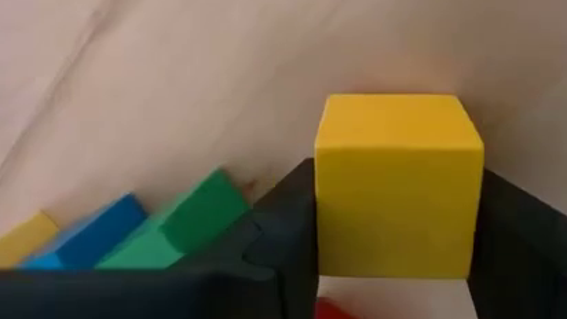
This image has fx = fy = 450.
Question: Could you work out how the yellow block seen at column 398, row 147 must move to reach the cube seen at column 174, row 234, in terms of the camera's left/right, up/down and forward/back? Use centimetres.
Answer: 4.7 cm to the left; 2.1 cm down; 2.0 cm forward

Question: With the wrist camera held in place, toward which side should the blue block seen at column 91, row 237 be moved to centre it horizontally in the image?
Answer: right

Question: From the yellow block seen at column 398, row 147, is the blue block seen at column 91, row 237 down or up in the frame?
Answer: down

